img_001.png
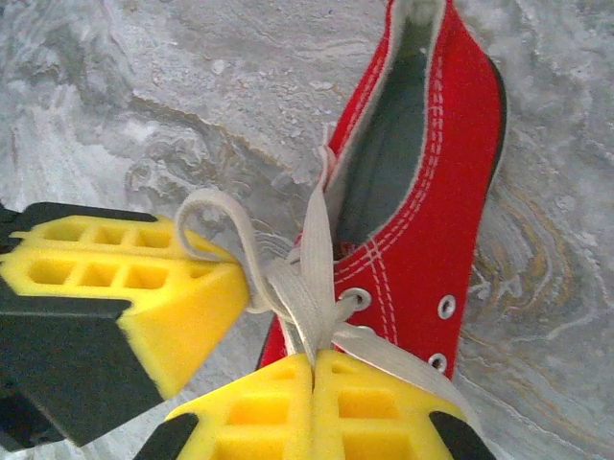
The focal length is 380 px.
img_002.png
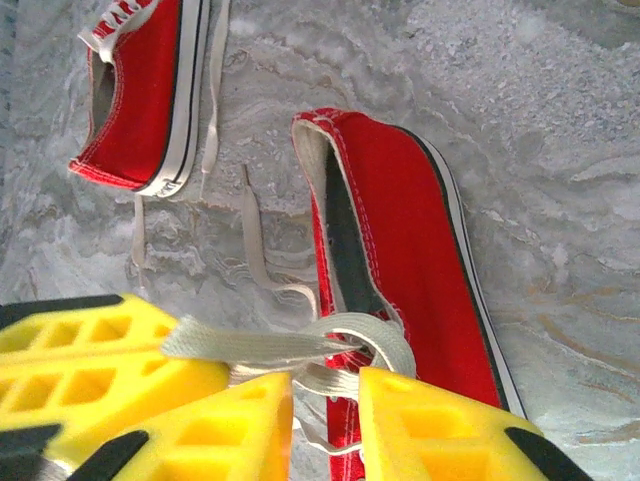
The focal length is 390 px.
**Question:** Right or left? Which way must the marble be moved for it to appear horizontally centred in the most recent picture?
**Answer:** left

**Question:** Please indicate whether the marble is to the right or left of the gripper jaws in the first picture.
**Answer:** left

